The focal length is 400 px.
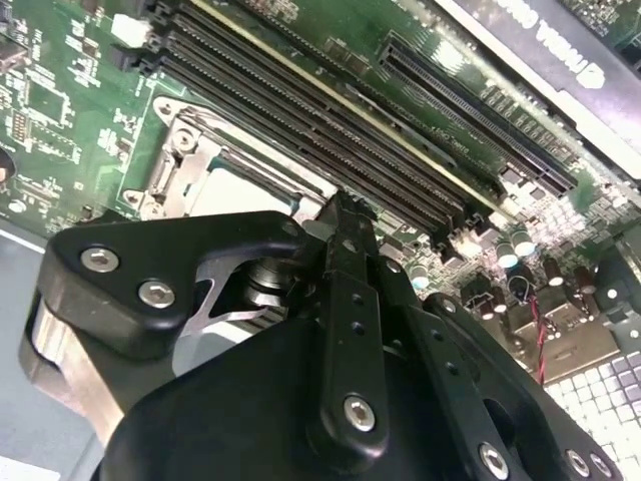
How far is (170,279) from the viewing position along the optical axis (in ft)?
0.245

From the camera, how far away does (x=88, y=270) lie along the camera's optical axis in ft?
0.220

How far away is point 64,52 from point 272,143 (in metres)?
0.086

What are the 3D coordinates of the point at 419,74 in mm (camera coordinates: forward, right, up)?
(129, 33, 53)

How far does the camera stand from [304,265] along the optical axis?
11.4 cm

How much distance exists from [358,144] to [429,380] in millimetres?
104

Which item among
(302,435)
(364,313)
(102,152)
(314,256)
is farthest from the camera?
(102,152)

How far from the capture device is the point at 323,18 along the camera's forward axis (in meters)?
0.131

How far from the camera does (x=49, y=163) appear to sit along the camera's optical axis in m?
0.187

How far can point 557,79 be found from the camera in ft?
0.230

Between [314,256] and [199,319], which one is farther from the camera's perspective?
[314,256]

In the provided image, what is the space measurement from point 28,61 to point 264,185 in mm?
104

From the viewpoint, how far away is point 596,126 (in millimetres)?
74

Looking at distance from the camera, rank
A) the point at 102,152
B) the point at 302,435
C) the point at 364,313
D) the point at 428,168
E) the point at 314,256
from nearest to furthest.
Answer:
the point at 302,435
the point at 364,313
the point at 314,256
the point at 428,168
the point at 102,152

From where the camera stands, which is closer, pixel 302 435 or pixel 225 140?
pixel 302 435

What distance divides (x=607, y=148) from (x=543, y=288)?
138 mm

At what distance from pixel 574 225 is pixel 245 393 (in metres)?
0.166

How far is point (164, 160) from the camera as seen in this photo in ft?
0.557

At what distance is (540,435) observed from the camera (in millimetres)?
82

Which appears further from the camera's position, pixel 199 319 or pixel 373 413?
pixel 199 319

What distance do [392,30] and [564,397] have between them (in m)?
0.173

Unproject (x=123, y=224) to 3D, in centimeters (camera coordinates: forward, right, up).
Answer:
(8.0, -3.9, 0.3)

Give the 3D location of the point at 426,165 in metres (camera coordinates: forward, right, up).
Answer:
(0.156, 0.042, 0.029)
